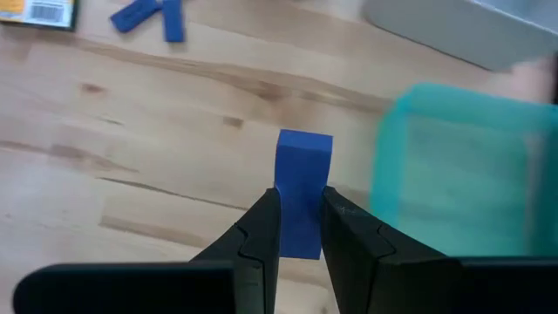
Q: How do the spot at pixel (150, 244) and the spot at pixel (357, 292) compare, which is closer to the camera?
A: The spot at pixel (357, 292), I think.
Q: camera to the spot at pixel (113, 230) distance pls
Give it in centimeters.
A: Around 27.3 cm.
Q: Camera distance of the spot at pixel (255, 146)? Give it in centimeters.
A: Somewhere near 29.0 cm.
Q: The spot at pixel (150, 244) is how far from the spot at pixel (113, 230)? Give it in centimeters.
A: Approximately 3.8 cm.
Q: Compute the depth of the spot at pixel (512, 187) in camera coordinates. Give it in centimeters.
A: That's 30.6 cm.
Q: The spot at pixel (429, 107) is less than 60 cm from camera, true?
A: yes
